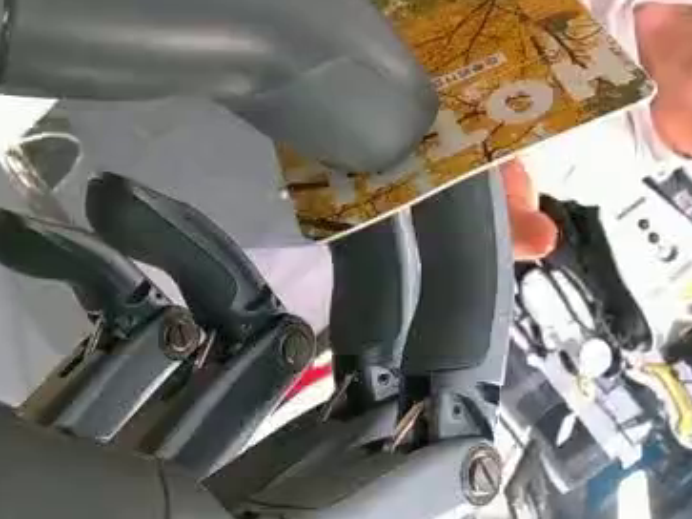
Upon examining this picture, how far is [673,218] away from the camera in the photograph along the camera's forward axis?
6.375ft

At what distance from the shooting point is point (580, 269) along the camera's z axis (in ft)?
6.62

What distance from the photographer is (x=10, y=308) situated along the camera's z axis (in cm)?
150.4

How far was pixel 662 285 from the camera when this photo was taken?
1.90m

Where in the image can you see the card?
(473, 48)
